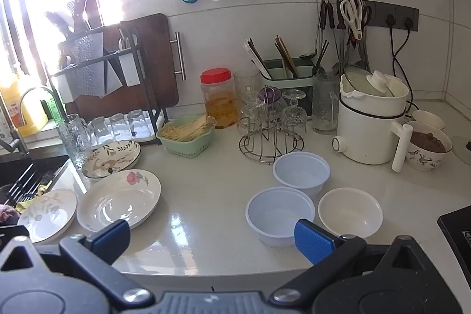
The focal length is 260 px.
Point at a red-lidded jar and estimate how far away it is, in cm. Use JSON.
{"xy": [217, 82], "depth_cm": 70.4}
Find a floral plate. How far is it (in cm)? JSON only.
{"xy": [128, 195], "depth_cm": 56.1}
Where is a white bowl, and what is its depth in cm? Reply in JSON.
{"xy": [273, 212], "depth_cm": 44.7}
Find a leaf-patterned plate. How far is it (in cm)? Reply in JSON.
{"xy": [111, 157], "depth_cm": 71.1}
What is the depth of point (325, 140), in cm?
63.3
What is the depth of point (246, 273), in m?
0.368
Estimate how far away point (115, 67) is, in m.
0.632
